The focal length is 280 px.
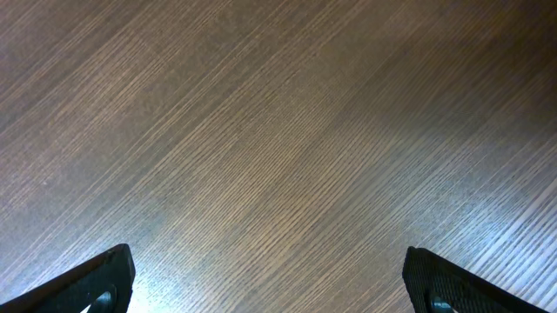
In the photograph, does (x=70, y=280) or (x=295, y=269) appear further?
(x=295, y=269)

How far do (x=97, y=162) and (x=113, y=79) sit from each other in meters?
0.079

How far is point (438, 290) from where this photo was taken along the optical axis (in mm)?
77

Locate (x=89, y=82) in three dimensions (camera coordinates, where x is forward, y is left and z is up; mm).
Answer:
(264, 176, 69)

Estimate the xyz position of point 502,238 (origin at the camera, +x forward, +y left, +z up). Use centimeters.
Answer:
(24.1, -19.5, -7.2)

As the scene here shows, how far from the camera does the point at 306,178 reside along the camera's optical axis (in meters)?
0.250

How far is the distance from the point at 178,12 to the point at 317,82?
146 millimetres

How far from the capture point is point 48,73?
10.49 inches

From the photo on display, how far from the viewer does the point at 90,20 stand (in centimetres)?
26.8

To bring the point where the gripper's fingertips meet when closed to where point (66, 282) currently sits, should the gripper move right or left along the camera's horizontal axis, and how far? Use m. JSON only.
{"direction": "left", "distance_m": 0.049}

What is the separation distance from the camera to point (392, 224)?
245 mm

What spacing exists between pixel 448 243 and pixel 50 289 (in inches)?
10.75

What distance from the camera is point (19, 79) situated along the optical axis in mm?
267

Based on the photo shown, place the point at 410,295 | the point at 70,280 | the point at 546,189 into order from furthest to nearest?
the point at 546,189 > the point at 410,295 > the point at 70,280

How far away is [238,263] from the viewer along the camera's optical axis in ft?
0.817

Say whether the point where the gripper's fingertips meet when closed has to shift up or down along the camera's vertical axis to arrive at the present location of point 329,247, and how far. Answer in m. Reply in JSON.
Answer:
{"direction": "down", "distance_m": 0.046}

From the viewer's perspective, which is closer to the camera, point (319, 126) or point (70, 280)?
point (70, 280)

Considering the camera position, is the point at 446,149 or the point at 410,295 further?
the point at 446,149

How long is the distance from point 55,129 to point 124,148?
0.232ft

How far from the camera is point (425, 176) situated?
0.246 m

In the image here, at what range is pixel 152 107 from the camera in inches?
10.24

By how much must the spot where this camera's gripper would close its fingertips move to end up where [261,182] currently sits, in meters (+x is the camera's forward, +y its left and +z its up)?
(0.157, 0.013, 0.011)

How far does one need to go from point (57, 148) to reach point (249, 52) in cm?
20.1

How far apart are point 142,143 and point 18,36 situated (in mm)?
162

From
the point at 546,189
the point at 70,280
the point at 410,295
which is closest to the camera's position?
the point at 70,280

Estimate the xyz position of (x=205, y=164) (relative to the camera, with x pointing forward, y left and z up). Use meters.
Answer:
(0.255, 0.063, -0.008)

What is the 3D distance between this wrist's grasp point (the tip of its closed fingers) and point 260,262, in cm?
16.5
